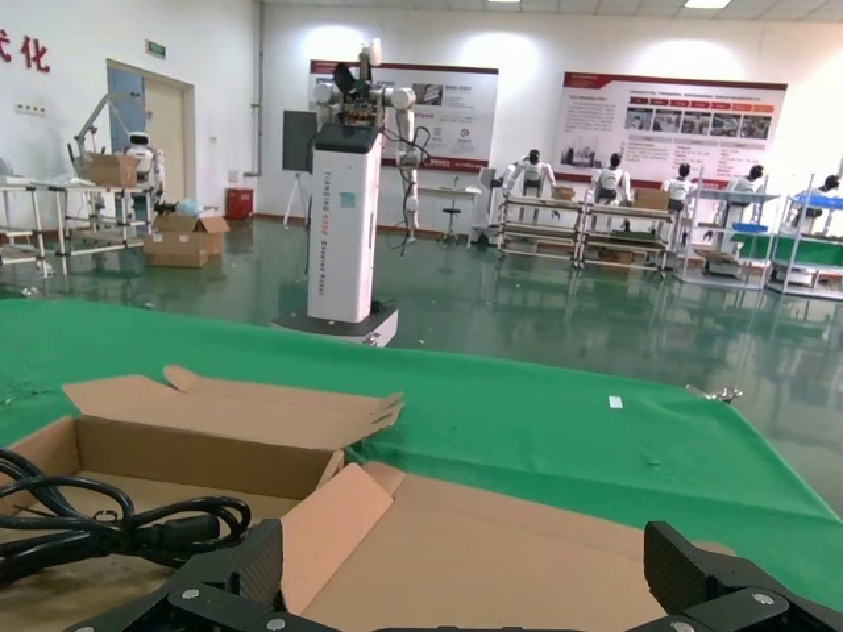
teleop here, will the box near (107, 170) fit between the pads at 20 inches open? Yes.
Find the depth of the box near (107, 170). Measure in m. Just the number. 4.528
